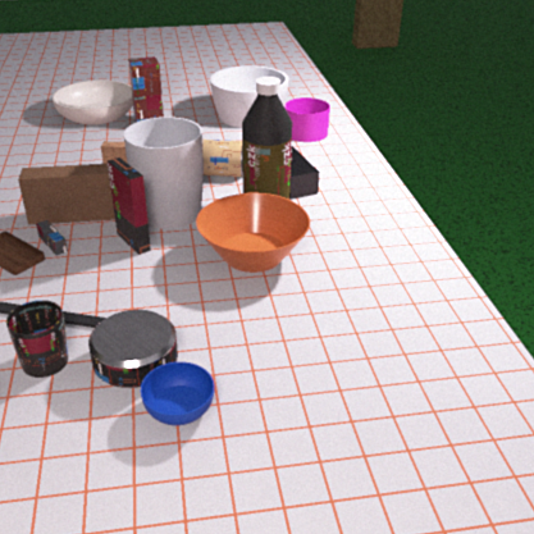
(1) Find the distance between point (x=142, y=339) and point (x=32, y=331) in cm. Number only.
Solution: 11.9
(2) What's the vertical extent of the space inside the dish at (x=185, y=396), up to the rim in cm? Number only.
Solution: 2.2
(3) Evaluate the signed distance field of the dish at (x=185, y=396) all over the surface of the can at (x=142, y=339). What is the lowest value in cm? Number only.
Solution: 0.4
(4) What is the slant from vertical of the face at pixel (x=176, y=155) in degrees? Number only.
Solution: 0
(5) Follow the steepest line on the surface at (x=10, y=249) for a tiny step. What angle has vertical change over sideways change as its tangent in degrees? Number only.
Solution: 1
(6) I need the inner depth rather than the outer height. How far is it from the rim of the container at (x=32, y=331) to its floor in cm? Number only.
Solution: 5.5
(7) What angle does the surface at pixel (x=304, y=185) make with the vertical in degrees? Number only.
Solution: 0
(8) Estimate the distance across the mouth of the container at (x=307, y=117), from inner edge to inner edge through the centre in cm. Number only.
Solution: 7.4
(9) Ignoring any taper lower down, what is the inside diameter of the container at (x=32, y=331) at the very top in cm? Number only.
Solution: 5.0
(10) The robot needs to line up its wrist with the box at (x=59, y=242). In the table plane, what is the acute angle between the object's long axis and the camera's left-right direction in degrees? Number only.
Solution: 51
